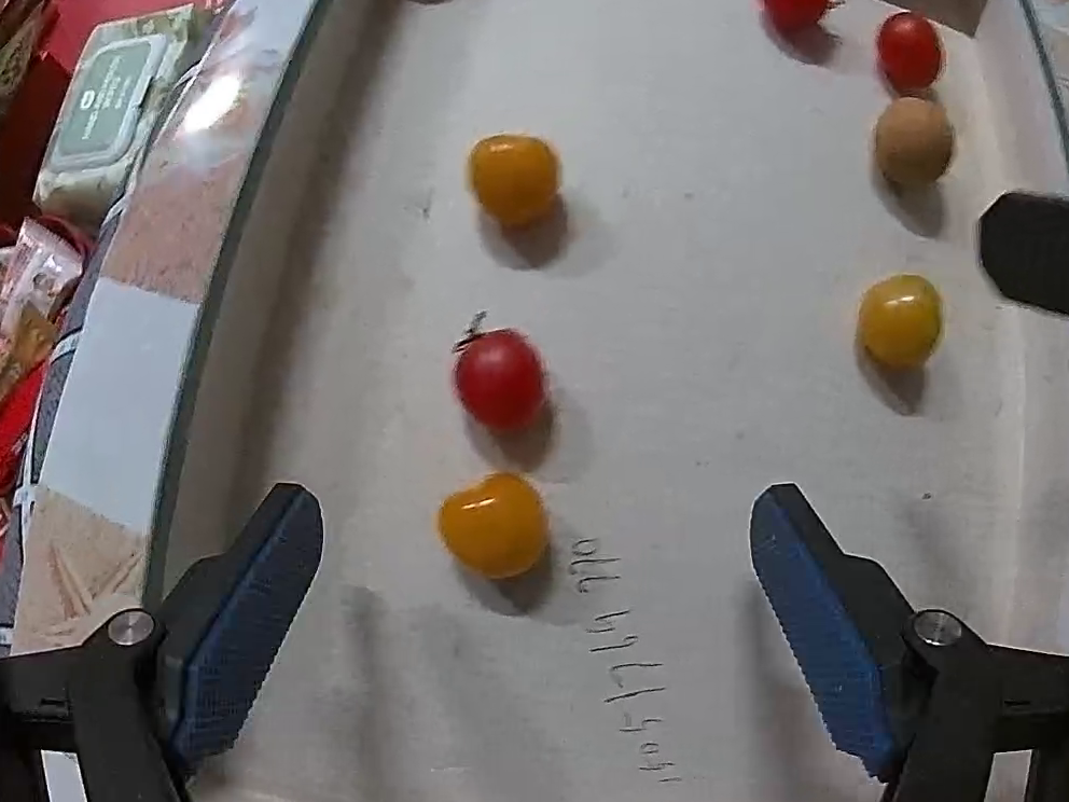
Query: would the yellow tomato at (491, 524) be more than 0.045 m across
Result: no
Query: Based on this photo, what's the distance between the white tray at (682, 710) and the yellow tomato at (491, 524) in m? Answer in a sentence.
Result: The real-world distance between the white tray at (682, 710) and the yellow tomato at (491, 524) is approximately 0.064 m.
